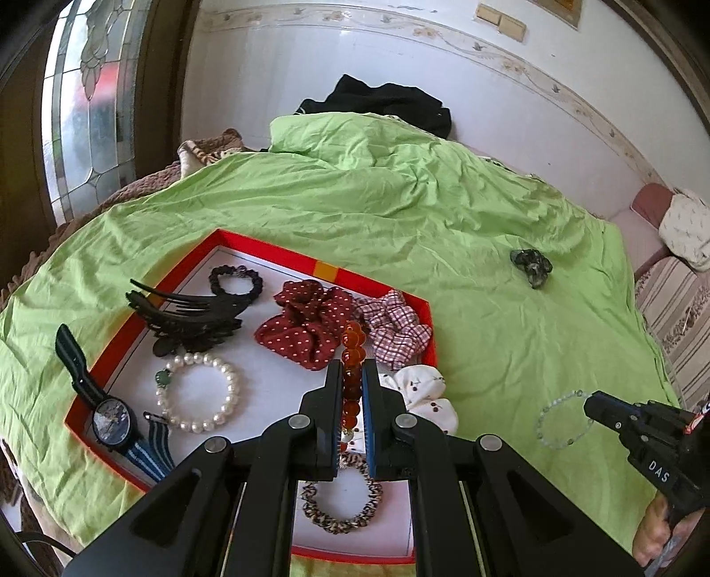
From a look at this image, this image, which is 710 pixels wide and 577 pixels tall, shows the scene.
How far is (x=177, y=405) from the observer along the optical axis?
16.3 cm

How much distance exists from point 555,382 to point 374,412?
1.192ft

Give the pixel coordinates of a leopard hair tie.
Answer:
[340, 506]

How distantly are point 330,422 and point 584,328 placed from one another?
24.15 inches

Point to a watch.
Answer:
(111, 420)

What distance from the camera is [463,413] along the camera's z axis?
23.7 centimetres

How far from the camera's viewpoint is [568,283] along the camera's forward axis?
0.536 metres

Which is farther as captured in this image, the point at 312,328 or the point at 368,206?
the point at 368,206

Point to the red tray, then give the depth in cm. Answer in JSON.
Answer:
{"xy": [275, 252], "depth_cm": 29.8}

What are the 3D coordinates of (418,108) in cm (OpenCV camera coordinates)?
(18.1, -52.0, 60.8)

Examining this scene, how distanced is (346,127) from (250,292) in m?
0.480

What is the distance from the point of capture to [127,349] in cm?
17.0

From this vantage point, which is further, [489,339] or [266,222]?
[266,222]

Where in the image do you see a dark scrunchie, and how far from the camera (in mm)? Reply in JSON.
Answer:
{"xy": [530, 266], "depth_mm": 476}

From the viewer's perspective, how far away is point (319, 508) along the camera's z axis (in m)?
0.140

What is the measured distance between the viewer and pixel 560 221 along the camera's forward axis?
540 millimetres

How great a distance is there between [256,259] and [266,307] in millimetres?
74

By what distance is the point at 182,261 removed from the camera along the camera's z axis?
0.236 m

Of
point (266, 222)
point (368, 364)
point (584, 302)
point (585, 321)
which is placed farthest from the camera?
point (584, 302)

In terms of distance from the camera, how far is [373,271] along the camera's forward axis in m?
0.369

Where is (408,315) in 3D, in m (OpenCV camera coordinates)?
(0.055, 0.019, 0.269)

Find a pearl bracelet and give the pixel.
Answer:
[198,395]

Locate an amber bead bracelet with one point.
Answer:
(353,351)
